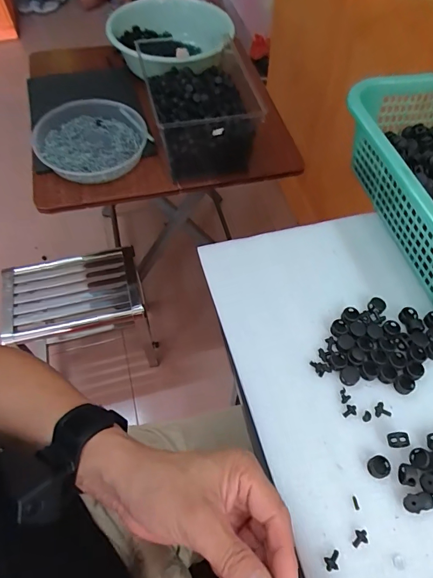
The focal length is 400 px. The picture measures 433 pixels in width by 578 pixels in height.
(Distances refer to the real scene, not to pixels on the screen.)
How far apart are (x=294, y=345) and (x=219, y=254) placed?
13.9 cm

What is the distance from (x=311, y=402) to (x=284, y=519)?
133 mm

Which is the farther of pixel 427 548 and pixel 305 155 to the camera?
pixel 305 155

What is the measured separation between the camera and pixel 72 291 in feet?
3.264

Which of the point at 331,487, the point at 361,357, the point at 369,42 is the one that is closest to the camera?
the point at 331,487

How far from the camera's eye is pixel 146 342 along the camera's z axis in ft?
4.044

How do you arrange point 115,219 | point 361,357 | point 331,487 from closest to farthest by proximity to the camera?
point 331,487 → point 361,357 → point 115,219

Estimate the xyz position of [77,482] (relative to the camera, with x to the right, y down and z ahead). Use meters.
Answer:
(-0.106, 0.149, 0.304)

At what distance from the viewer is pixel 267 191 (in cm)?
173.2

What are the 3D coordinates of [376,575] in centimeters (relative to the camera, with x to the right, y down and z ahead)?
(12.1, 21.6, 28.9)

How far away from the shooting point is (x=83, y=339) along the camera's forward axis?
3.868 ft

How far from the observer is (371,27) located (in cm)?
112.3

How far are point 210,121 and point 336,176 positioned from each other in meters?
1.057

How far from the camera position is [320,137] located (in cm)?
152.9

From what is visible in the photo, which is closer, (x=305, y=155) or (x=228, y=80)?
(x=228, y=80)

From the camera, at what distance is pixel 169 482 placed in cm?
26.0

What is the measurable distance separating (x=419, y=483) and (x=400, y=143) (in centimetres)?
38.9

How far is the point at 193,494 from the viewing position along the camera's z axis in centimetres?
25.2

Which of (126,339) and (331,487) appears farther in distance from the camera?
(126,339)

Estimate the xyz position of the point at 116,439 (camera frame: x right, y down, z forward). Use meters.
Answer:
(-0.074, 0.110, 0.292)

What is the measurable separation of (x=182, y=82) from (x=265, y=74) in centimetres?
91.0

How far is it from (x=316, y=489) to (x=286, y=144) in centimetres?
67.4

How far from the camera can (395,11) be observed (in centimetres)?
105.9
